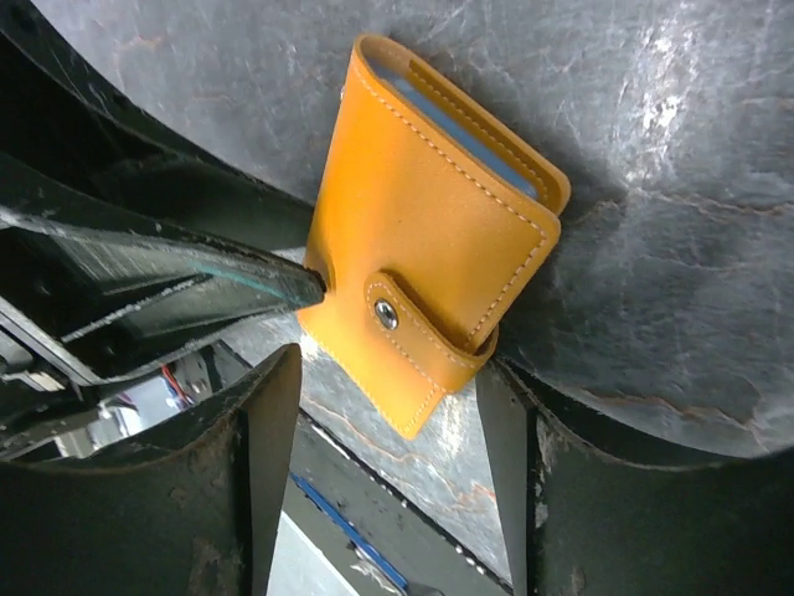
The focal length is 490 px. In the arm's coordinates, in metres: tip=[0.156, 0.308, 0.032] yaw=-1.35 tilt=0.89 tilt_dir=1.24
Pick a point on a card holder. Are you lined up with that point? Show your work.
Card holder: at (437, 224)
Spot straight below the gripper: (393, 354)
Offset right in the image ≈ 0.018 m
Offset up in the image ≈ 0.046 m
Image right, in the arm's axes = (cos(yaw), sin(yaw)) = (cos(-1.35), sin(-1.35)) = (0.219, -0.976)
Image up, in the arm's axes = (-sin(yaw), cos(yaw)) = (0.976, 0.219)
Move = offset right * image right + offset up * image up = 0.018 * (0.219, -0.976) + 0.046 * (0.976, 0.219) = (0.049, -0.007) m
Goal = tip + move = (0.156, 0.308) + (0.049, -0.007) = (0.205, 0.301) m
Distance to move = sqrt(0.049^2 + (-0.007)^2) = 0.049 m
Lined up (within 0.02 m)? 0.049 >= 0.02, so no
